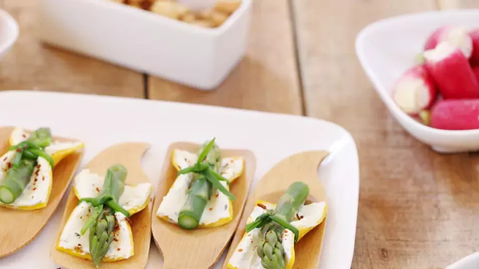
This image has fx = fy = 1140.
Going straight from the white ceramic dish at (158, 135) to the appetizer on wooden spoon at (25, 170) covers 11.0 cm.
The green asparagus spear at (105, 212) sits 74.2 cm from the camera.
